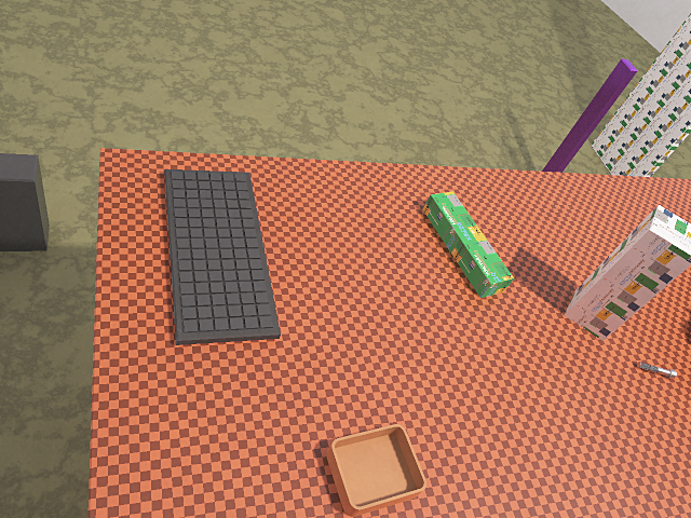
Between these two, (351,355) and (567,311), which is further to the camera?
(567,311)

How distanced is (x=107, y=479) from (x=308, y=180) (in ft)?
1.790

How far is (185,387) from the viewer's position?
68.2cm

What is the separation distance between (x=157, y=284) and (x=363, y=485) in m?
0.363

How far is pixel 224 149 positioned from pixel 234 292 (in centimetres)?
136.3

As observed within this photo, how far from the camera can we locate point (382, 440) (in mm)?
705

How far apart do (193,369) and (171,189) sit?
0.291m

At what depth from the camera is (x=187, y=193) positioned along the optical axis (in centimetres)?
85.2

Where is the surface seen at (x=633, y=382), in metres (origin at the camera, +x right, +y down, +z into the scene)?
(0.437, 0.188, 0.880)

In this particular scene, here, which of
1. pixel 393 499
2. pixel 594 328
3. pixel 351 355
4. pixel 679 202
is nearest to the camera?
pixel 393 499

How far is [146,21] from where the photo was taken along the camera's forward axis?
239.0 cm

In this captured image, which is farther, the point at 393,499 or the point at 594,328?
the point at 594,328

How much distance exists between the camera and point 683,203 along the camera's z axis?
1243 mm

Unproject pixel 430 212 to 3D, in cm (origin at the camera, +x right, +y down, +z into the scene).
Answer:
(14.3, -7.9, 98.0)

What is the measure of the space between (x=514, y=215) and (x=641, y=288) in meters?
0.284

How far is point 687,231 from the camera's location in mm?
796

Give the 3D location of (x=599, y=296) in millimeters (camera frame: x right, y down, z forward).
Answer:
(383, 56, 874)

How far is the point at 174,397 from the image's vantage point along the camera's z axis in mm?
671

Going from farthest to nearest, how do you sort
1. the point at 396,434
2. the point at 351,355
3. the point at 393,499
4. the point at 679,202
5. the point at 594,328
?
the point at 679,202, the point at 594,328, the point at 351,355, the point at 396,434, the point at 393,499

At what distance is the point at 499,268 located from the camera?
90.3 cm

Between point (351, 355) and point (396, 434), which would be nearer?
point (396, 434)

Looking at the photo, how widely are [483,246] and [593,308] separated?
191 mm

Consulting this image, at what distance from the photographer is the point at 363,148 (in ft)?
7.379
